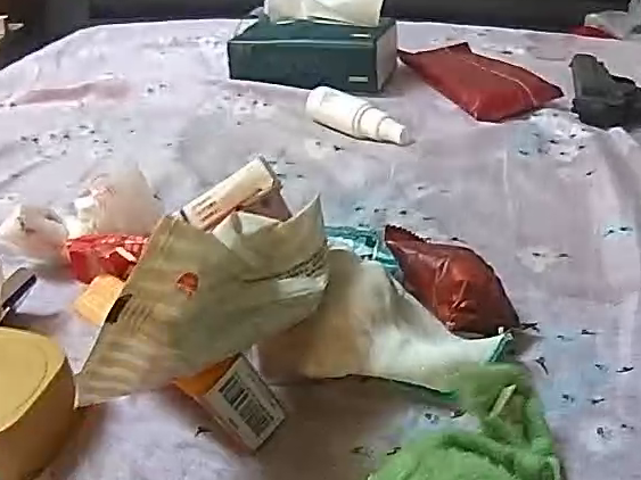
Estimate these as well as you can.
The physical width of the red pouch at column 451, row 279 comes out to 3.5cm.
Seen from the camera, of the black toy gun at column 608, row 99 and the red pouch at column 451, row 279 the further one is the black toy gun.
